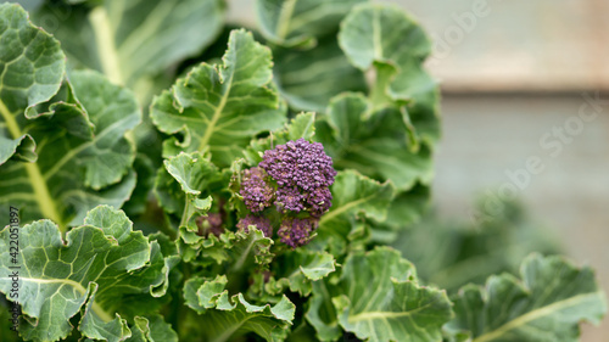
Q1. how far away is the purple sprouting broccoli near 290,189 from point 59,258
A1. Approx. 16.6 centimetres

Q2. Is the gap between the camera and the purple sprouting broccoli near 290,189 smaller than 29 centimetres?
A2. No

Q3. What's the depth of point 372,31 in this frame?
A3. Approx. 77.8 centimetres

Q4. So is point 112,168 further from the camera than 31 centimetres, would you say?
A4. Yes

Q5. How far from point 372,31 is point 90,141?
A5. Approx. 25.2 centimetres

